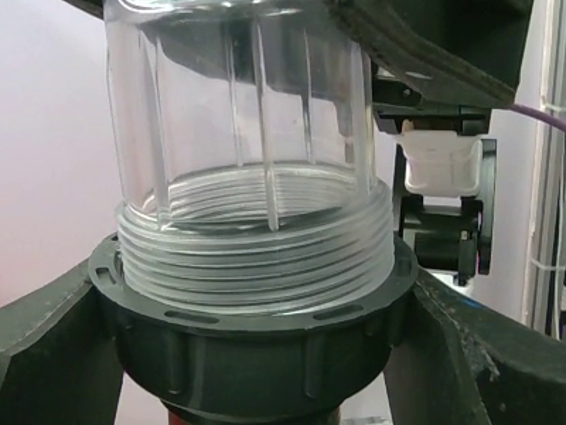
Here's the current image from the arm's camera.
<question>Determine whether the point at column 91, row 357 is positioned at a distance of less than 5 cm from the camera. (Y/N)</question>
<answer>N</answer>
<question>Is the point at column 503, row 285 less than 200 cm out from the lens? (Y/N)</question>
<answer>Y</answer>
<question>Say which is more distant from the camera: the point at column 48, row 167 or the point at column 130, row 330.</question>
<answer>the point at column 48, row 167</answer>
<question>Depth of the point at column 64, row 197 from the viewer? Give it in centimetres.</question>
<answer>68.3 cm</answer>
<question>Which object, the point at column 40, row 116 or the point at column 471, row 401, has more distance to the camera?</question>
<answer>the point at column 40, row 116</answer>
